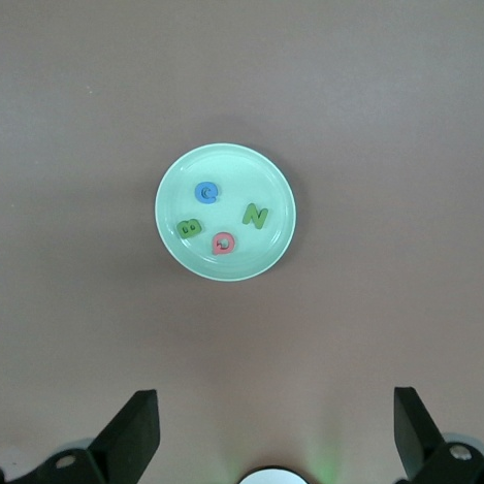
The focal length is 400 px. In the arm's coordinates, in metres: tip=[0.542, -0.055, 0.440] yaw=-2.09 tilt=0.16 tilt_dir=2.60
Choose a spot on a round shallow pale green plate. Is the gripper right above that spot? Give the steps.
Round shallow pale green plate: pixel (225, 205)
Going straight down, the gripper lands at: (292, 211)
Error right in the picture ≈ -0.098 m
Error up in the picture ≈ 0.005 m
Picture right, in the arm's axes = (cos(yaw), sin(yaw)) = (cos(-2.09), sin(-2.09)) = (-0.496, -0.868)
Picture up, in the arm's axes = (-sin(yaw), cos(yaw)) = (0.868, -0.496)
Move = error right × picture right + error up × picture up = -0.098 × (-0.496, -0.868) + 0.005 × (0.868, -0.496) = (0.053, 0.083) m
New position = tip + move = (0.542, -0.055) + (0.053, 0.083) = (0.595, 0.028) m
Distance to move = √(0.053² + 0.083²) = 0.098 m
Lined up (within 0.02 m)? 0.098 ≥ 0.02, so no
